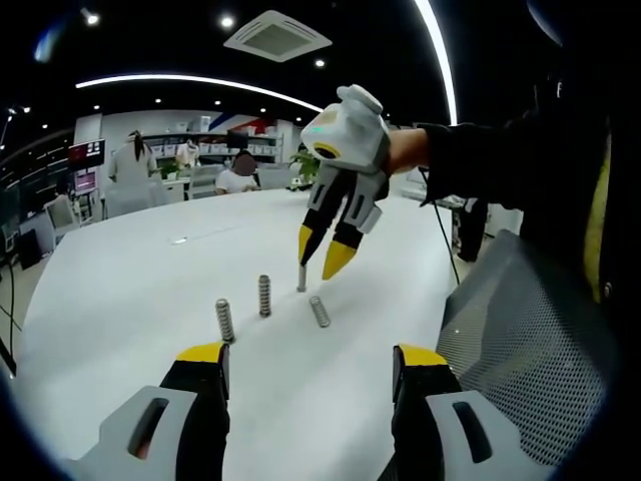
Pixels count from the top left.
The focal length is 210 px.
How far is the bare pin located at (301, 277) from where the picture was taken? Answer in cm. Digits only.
33
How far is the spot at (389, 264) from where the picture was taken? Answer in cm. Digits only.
46
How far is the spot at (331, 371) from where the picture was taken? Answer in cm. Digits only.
20
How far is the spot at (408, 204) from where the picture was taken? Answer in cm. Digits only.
142
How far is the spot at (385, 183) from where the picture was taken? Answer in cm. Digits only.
21
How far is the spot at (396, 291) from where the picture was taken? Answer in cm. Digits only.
35
